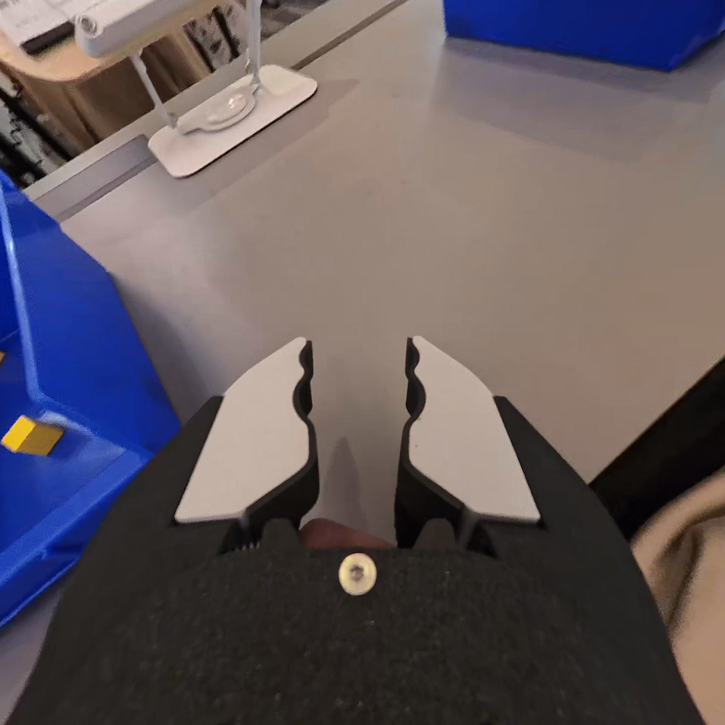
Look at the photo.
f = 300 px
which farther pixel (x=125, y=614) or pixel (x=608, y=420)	pixel (x=608, y=420)
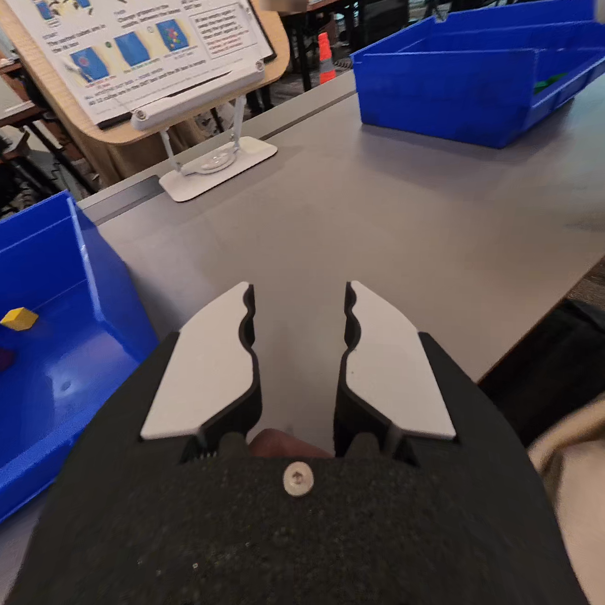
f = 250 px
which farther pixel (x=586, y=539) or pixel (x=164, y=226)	pixel (x=164, y=226)
